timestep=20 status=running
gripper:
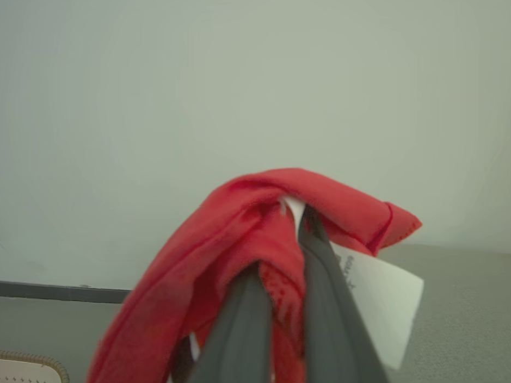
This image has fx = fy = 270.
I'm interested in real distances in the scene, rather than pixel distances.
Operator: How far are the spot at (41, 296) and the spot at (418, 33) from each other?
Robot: about 1.076 meters
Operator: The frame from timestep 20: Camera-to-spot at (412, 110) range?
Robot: about 0.598 meters
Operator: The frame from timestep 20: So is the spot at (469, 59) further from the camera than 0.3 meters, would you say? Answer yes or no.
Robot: yes
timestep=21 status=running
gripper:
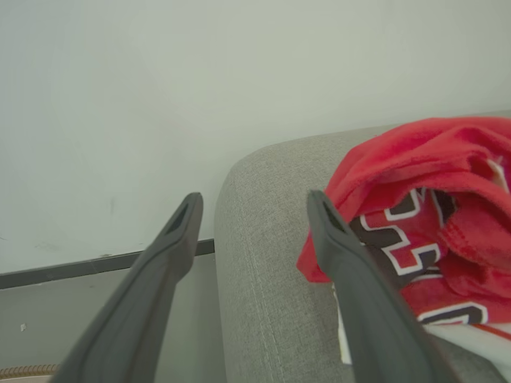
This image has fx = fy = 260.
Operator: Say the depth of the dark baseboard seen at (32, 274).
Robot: about 0.559 meters
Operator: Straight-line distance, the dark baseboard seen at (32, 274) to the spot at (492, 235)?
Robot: about 0.769 meters
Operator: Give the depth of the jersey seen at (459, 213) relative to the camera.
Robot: about 0.105 meters
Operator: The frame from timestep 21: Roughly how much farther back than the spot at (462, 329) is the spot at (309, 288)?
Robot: about 0.054 meters
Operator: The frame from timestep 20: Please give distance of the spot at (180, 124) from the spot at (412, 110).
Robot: about 0.523 meters
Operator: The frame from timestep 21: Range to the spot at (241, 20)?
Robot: about 0.354 meters
